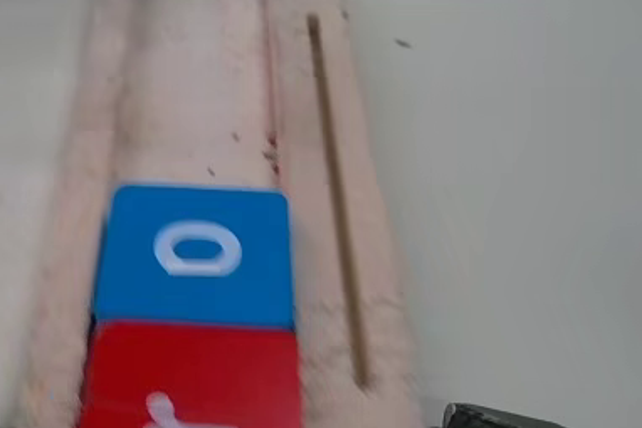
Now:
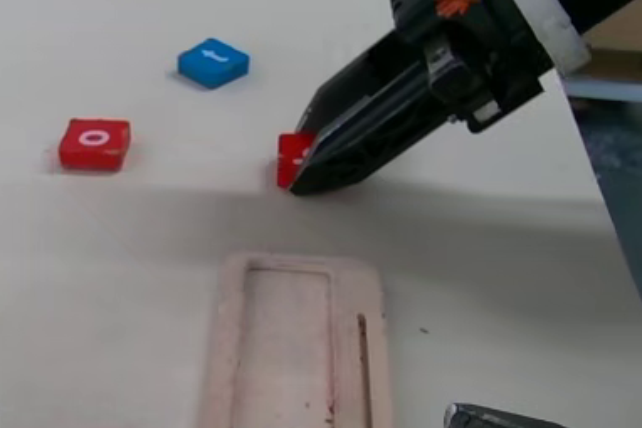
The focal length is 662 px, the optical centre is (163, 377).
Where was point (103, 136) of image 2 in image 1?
out of view
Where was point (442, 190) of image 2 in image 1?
out of view
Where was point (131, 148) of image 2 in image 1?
out of view
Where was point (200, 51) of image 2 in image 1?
out of view
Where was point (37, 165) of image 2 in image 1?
out of view
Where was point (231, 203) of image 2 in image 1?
out of view
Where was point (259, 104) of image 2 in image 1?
out of view
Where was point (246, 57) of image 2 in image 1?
out of view
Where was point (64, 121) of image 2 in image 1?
out of view
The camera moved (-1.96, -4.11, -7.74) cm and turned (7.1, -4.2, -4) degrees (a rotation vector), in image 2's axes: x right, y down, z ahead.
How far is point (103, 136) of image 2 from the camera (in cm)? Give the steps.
Same point in image 1: out of view, so can't triangulate
Depth by eye ≈ 31.4 cm
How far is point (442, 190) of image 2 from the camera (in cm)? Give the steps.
Same point in image 1: out of view, so can't triangulate
Depth by eye ≈ 30.1 cm
